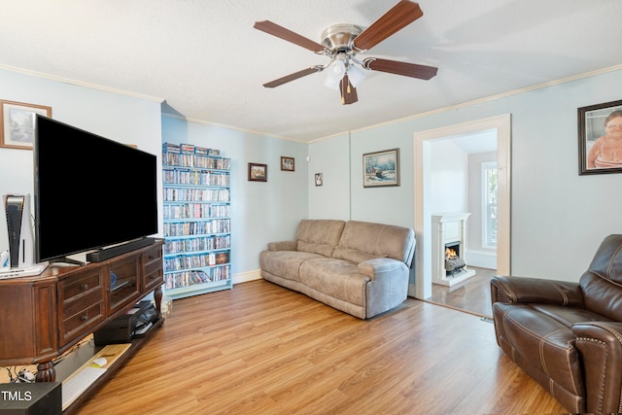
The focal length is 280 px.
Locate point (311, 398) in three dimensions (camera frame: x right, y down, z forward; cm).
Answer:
(0, 122, 175)

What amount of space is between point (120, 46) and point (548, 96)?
3700mm

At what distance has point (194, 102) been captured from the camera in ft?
10.2

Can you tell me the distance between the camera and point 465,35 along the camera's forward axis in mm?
1839

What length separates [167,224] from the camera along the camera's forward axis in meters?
3.49

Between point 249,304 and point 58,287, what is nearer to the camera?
point 58,287

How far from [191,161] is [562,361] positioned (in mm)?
3906

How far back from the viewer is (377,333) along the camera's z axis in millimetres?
2627

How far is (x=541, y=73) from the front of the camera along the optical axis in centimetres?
241

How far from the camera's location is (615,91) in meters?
2.32

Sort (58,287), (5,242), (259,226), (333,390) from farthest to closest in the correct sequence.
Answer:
(259,226), (5,242), (333,390), (58,287)

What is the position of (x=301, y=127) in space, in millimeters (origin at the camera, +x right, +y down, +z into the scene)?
(-140, -1211, 4184)

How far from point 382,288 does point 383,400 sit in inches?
53.9

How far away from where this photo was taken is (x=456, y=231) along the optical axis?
4762 millimetres

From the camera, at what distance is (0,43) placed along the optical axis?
1934 mm

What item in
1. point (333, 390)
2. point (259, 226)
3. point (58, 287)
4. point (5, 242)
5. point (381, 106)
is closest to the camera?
point (58, 287)

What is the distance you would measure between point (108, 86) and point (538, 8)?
3425mm

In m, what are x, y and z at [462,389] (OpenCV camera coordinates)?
(1.00, 1.20, 1.82)

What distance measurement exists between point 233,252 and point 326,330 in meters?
2.13

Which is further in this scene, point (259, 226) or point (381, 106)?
point (259, 226)

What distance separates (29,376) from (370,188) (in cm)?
387

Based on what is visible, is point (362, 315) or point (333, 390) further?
point (362, 315)

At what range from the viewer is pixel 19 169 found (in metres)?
2.31
